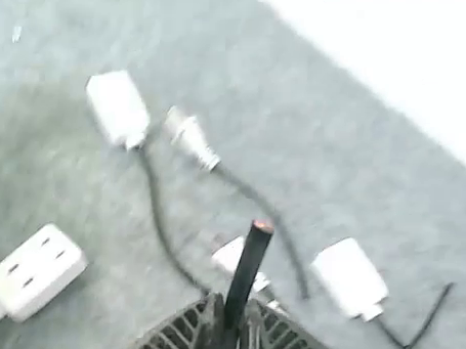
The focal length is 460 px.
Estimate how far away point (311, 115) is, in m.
0.487
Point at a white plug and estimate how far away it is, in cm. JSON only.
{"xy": [29, 277], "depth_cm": 28.4}
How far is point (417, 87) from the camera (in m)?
0.515
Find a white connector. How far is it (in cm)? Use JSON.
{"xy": [116, 100], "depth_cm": 39.2}
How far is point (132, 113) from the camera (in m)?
0.395
